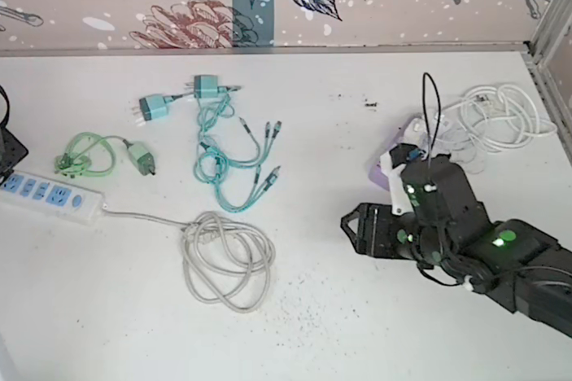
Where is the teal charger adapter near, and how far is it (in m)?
(152, 108), 1.118 m
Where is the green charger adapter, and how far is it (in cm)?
(143, 160), 102.5 cm
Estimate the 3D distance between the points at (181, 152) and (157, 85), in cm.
20.0
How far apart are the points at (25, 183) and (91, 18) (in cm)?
39.0
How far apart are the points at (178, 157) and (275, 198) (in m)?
0.186
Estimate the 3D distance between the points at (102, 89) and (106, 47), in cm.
14.9
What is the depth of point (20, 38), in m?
1.271
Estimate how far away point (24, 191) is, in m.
0.996
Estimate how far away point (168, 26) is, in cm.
125.4
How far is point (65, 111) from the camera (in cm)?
115.9
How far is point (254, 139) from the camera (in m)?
1.100
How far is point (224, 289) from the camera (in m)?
0.904
